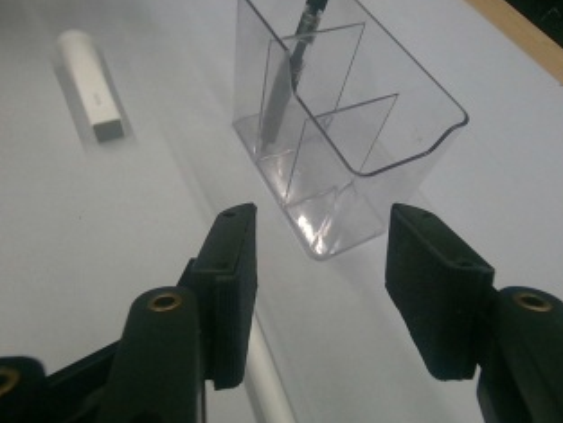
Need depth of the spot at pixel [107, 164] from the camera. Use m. 0.254 metres
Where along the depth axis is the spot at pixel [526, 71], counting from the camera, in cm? 39.3 centimetres
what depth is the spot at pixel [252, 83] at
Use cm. 22.6 centimetres
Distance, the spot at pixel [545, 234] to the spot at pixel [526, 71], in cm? 20.2 centimetres
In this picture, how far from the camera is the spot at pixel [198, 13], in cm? 35.7 centimetres
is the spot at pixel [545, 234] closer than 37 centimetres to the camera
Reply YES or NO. YES
